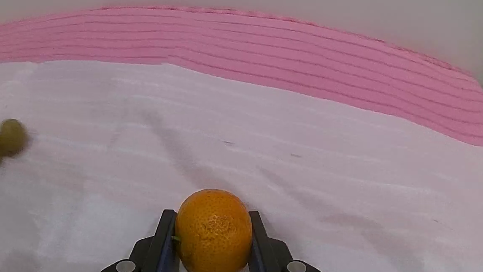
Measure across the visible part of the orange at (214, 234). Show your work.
Physical size ≈ 3.0 cm
Endpoints: (175, 234), (252, 234)
Apparent size = 252 - 175 = 77 px
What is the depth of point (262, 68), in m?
0.212
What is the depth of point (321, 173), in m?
0.143
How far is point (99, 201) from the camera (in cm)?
12.8
